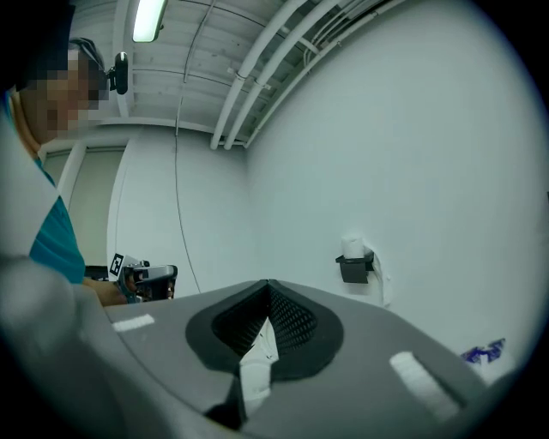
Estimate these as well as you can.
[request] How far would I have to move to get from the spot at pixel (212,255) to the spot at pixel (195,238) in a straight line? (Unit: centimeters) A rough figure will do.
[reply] roughly 21 cm
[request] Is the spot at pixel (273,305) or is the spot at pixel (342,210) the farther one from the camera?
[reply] the spot at pixel (342,210)
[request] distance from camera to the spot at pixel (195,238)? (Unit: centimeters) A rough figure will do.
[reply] roughly 103 cm
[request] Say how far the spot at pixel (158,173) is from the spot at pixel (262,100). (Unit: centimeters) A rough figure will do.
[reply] roughly 130 cm
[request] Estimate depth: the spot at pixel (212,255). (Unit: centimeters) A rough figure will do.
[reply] roughly 108 cm
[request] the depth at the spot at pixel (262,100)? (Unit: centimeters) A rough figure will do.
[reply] roughly 114 cm
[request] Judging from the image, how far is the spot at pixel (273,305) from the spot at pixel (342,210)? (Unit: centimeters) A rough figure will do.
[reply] roughly 67 cm
